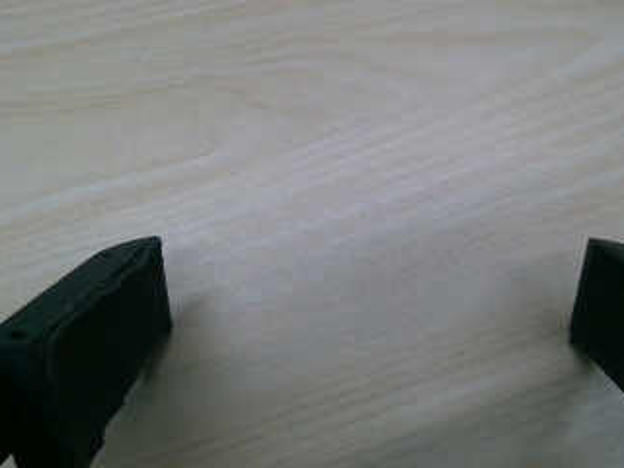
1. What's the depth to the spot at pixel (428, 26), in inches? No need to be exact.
6 inches
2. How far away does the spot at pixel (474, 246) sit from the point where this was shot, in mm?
104 millimeters
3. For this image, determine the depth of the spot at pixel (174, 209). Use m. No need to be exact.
0.11 meters
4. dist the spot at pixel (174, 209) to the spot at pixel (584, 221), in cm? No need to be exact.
11 centimeters
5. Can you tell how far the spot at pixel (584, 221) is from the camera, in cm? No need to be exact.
11 centimeters
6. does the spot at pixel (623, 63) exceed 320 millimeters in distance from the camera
no
